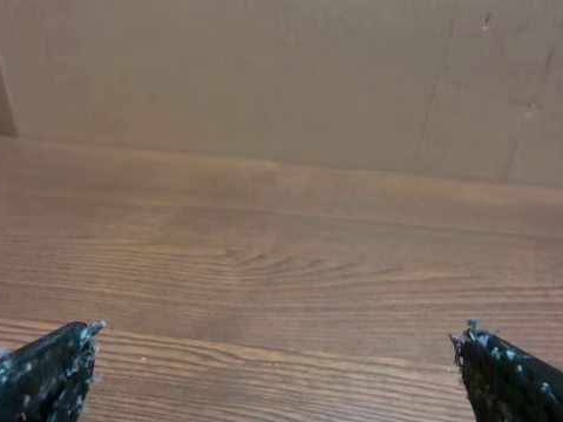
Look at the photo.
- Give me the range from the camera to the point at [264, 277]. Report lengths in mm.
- 373 millimetres
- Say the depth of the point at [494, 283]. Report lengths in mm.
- 386 millimetres
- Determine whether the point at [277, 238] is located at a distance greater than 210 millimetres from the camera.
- yep
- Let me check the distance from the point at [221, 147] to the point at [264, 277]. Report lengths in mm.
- 318 millimetres
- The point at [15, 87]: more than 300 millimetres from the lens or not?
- yep
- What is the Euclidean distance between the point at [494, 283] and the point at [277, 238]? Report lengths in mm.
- 231 millimetres
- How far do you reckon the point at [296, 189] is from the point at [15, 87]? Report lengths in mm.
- 486 millimetres
